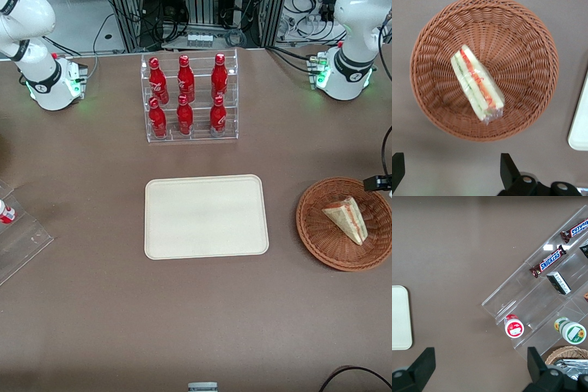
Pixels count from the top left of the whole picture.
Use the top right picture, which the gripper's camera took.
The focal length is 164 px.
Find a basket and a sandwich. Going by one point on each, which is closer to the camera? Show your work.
Basket: pixel (532, 63), depth ≈ 34.5 cm
Sandwich: pixel (477, 86), depth ≈ 28.6 cm
Depths: 28.6 < 34.5
Closer to the camera: sandwich
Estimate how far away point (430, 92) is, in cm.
37.5
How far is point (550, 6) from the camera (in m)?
0.315
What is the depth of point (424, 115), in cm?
43.1
